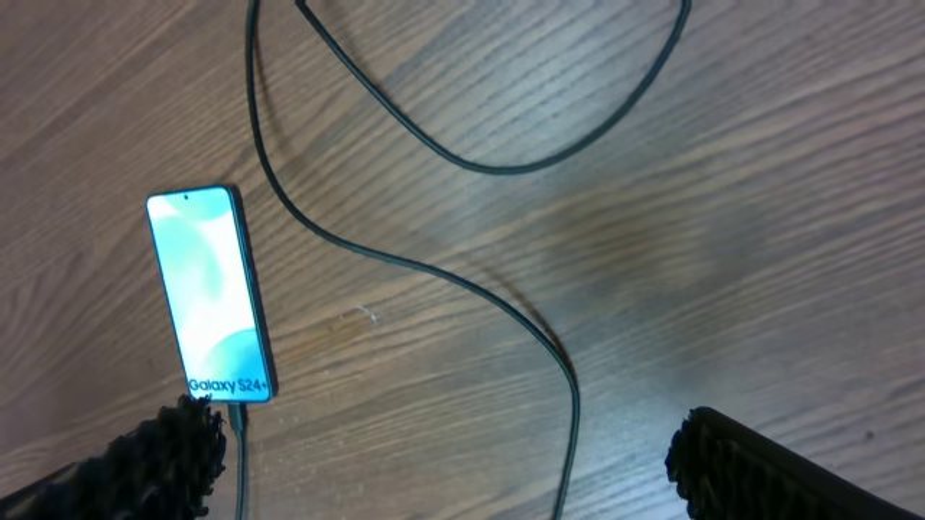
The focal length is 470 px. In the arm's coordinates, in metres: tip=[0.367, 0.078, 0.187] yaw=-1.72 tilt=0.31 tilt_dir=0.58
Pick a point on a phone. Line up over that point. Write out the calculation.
Phone: at (194, 215)
Where the gripper would land: (528, 255)
Error right in the picture ≈ -0.229 m
Error up in the picture ≈ 0.018 m
Picture right, in the arm's axes = (cos(yaw), sin(yaw)) = (cos(-1.72), sin(-1.72)) = (-0.149, -0.989)
Picture up, in the arm's axes = (-sin(yaw), cos(yaw)) = (0.989, -0.149)
Move = error right × picture right + error up × picture up = -0.229 × (-0.149, -0.989) + 0.018 × (0.989, -0.149) = (0.052, 0.224) m
Goal = tip + move = (0.367, 0.078) + (0.052, 0.224) = (0.419, 0.302) m
Distance to move = √(0.052² + 0.224²) = 0.230 m
Lined up before moving (within 0.02 m)? 0.230 ≥ 0.02, so no
